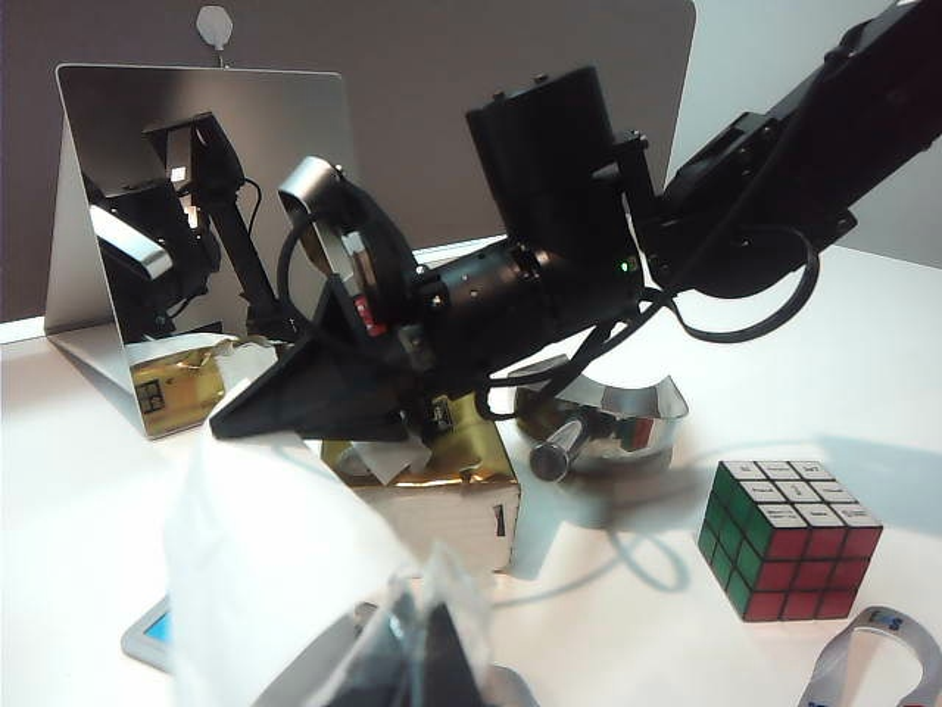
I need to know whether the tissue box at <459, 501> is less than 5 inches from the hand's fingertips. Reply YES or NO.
NO
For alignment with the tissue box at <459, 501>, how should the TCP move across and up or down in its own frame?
left: 0.2 inches, then down: 5.5 inches
